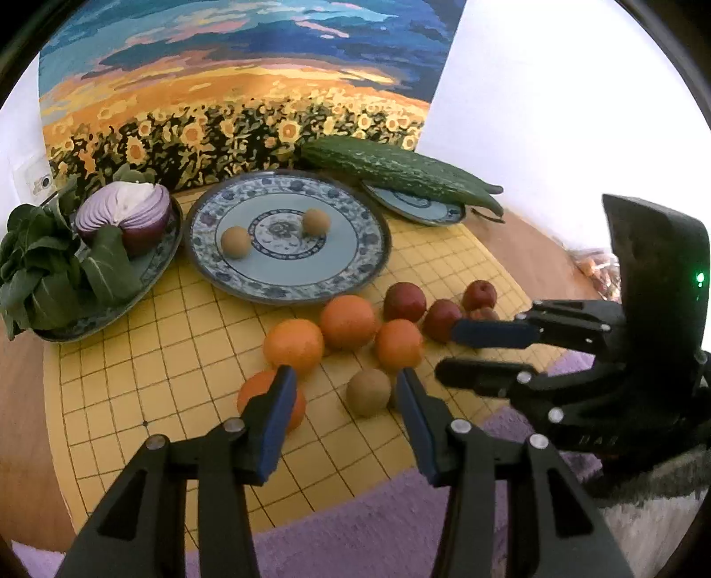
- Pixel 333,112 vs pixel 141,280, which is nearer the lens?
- Pixel 141,280 is nearer.
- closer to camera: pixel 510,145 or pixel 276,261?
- Pixel 276,261 is in front.
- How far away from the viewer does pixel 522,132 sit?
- I'd estimate 303mm.
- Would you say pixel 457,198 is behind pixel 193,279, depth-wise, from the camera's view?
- Yes.
